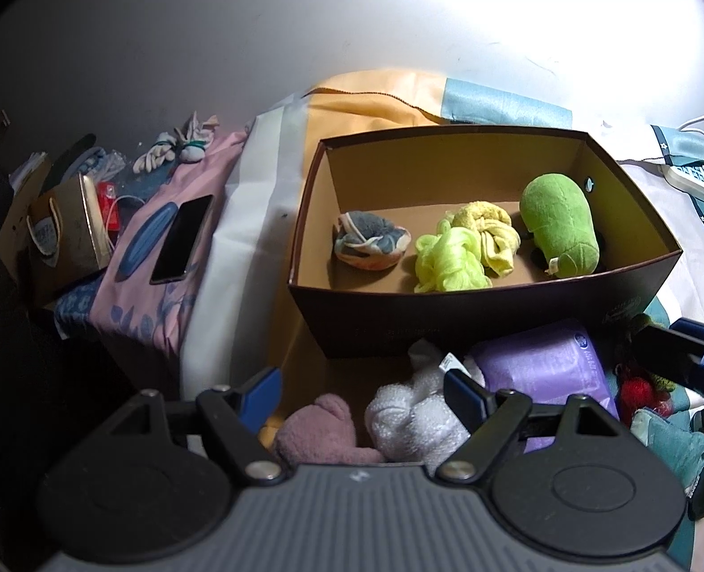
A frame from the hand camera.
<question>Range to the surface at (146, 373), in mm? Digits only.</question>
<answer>437</answer>
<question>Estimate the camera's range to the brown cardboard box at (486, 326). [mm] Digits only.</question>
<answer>221</answer>
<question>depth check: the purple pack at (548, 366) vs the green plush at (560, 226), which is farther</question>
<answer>green plush</answer>
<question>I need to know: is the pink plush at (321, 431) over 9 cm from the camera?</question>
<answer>Yes.</answer>
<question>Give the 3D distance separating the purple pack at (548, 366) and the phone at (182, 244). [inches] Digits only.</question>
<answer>19.5</answer>
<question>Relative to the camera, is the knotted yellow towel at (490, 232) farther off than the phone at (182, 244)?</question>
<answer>No.</answer>
